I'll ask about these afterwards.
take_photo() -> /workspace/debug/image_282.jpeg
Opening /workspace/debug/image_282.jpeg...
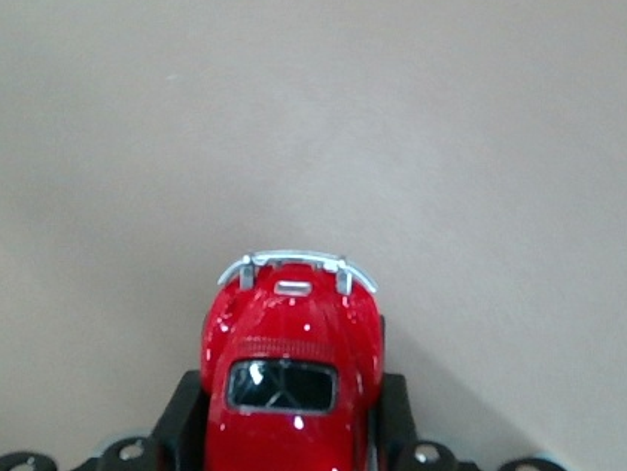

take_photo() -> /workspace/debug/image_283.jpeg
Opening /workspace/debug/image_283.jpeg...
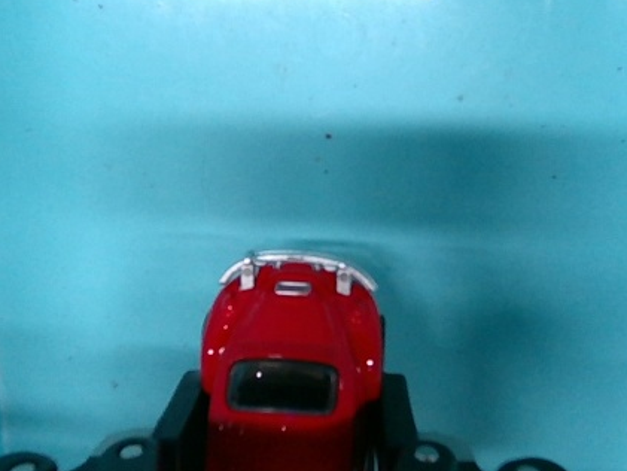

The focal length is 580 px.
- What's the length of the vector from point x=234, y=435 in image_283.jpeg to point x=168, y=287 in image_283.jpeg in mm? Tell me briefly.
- About 66 mm, straight-line.
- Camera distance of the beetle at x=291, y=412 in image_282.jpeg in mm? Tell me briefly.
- 126 mm or so.
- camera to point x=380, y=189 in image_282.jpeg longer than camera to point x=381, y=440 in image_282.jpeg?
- yes
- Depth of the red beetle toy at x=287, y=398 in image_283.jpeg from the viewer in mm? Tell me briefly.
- It's about 129 mm away.
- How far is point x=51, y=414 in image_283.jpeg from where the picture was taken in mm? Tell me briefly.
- Maybe 197 mm.
